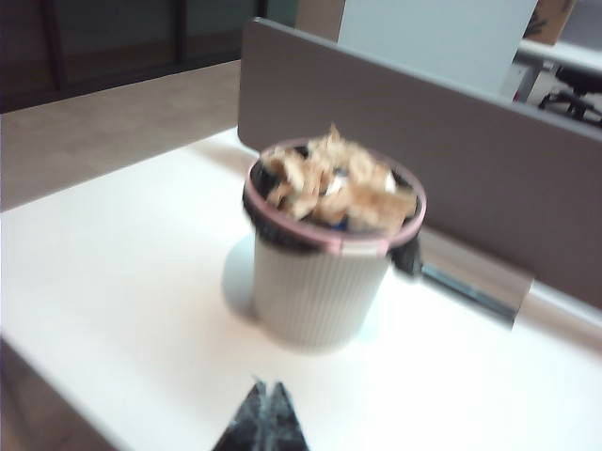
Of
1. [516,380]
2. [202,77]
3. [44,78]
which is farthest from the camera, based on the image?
[202,77]

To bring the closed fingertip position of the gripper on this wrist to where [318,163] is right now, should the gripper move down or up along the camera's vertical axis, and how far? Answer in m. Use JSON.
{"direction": "up", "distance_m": 0.119}

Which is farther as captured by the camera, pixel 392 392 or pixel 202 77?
pixel 202 77

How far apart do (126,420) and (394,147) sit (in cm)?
67.5

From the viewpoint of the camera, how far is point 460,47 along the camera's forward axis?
7.107ft

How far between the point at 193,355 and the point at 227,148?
2.204 feet

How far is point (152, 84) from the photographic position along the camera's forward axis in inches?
135.23

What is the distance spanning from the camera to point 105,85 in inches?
126.44

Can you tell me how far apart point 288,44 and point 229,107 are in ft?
8.167

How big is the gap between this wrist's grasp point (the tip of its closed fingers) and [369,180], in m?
0.516

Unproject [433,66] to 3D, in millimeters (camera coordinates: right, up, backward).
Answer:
(646, 805, -2188)

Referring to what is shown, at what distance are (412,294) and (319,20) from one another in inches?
76.18

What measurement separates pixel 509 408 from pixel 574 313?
306 millimetres

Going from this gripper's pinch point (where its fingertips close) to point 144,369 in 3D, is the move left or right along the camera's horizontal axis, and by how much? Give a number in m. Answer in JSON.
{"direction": "left", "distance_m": 0.219}

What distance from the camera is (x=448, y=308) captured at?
796 mm

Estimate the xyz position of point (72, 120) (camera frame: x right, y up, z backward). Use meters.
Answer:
(-1.486, 0.659, -2.736)

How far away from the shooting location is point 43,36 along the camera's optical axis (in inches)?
108.23

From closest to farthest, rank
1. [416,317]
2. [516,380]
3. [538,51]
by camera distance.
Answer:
[516,380]
[416,317]
[538,51]

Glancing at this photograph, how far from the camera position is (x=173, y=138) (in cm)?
276.6

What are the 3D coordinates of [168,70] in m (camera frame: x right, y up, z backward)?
(-1.166, 1.300, -3.643)

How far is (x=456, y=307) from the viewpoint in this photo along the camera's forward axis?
80.2cm

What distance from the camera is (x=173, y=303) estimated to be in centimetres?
70.9

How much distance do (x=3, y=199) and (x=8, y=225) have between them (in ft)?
4.930

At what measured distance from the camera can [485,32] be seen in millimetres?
2155

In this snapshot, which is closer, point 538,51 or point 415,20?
point 415,20

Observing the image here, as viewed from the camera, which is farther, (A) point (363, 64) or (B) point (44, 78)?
(B) point (44, 78)

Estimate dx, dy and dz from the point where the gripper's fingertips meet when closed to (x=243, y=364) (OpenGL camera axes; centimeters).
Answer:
(-8.5, -17.1, -53.9)
